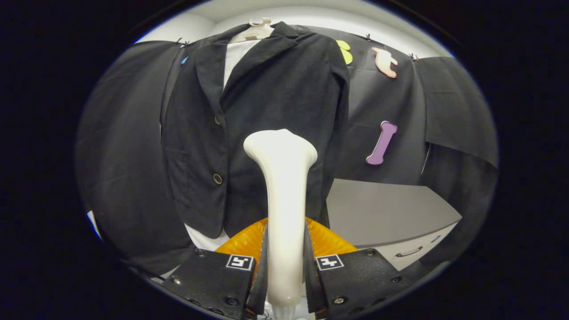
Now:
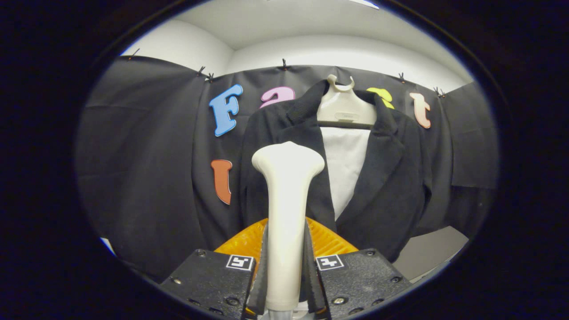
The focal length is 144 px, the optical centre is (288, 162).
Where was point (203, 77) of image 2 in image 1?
[180, 44]
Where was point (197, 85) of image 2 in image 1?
[173, 51]
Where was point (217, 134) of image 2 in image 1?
hidden
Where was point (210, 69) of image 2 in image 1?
[188, 38]
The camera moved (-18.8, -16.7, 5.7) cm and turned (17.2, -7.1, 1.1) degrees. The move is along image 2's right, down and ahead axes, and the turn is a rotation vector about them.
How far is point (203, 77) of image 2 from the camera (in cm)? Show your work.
Match in image 1: (180, 44)
Lens distortion: too large to triangulate
Depth: about 72.5 cm
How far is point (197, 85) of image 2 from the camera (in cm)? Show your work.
Match in image 1: (173, 51)
Lens distortion: too large to triangulate
Depth: about 68.7 cm
